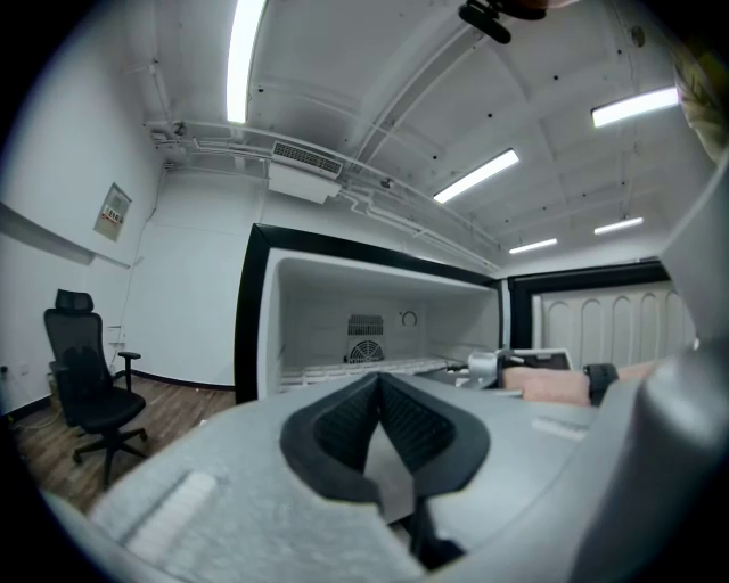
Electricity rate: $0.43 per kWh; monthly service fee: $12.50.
Input: Give me the depth of the open fridge at (377, 323).
Output: 40 centimeters
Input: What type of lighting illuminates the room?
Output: Bright linear ceiling lights
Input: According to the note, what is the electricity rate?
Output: The electricity rate is $0.43 per kWh.
Input: Which object lies further away from the lens, the point at (431, 232) or the point at (358, 366)?
Output: the point at (431, 232)
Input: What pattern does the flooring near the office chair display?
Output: Wood grain planks
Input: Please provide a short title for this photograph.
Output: Gripper Before an Open Refrigerated Compartment
